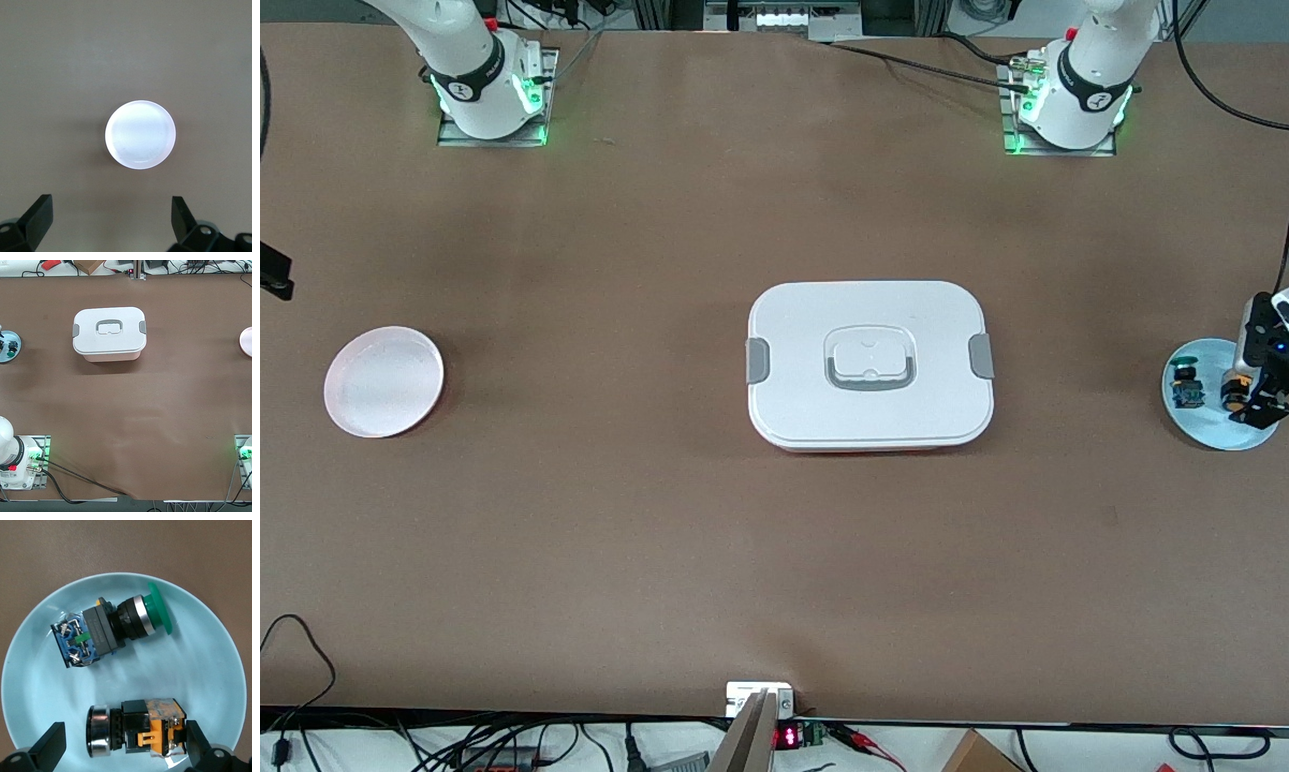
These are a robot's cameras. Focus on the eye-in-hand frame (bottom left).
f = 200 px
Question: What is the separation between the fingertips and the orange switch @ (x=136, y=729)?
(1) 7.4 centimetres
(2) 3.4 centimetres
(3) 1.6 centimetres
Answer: 2

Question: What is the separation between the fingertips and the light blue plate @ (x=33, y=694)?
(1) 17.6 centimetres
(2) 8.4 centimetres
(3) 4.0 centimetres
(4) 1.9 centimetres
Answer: 2

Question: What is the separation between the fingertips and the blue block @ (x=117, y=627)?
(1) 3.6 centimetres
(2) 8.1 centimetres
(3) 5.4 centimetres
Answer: 2

